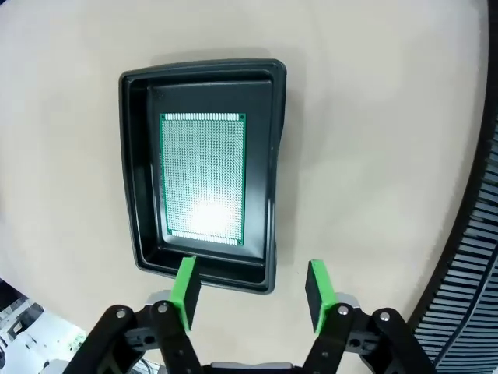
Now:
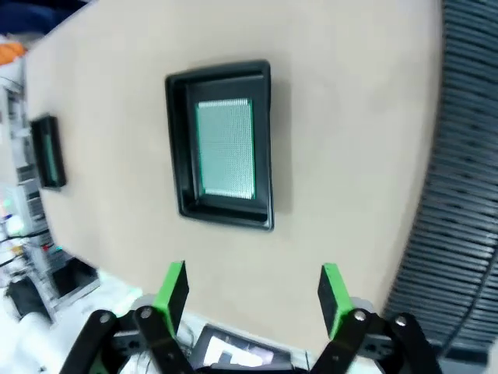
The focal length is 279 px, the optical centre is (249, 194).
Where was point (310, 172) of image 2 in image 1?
[322, 213]
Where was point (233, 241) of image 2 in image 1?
[211, 292]
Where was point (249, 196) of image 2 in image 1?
[235, 242]
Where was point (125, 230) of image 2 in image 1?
[67, 268]
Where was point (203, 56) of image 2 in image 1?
[175, 47]
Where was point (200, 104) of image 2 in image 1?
[167, 116]
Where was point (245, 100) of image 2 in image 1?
[236, 114]
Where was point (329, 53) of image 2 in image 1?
[360, 60]
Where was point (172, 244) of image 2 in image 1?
[128, 290]
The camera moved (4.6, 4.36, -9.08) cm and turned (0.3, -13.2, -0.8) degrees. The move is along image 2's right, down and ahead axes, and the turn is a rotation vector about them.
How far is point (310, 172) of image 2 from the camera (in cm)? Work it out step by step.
Match in image 1: (322, 213)
Lens distortion: small
Corrected for the turn = (322, 213) rotated by (-0.3, 13.2, 0.8) degrees = (396, 218)
Shift in x = 396 - 310 = 86 px
Pixels from centre = 396 - 249 = 147 px
Depth = (focal length * move right - pixels from centre * move ahead) / shift = (279 * 4.6 - 147 * (-9.08)) / 86 = (1283.4 - (-1334.76)) / 86 = 2618.16 / 86 = 30.4 cm
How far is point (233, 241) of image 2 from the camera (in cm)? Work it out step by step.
Match in image 1: (211, 292)
Lens distortion: too large to triangulate
Estimated depth ≈ 38.5 cm
